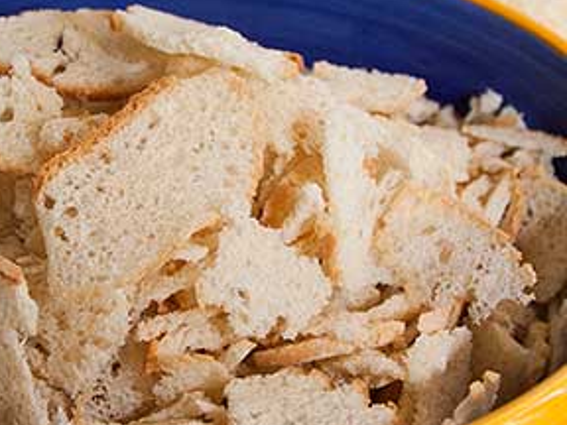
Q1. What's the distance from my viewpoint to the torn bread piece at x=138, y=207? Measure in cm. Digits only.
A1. 59.0

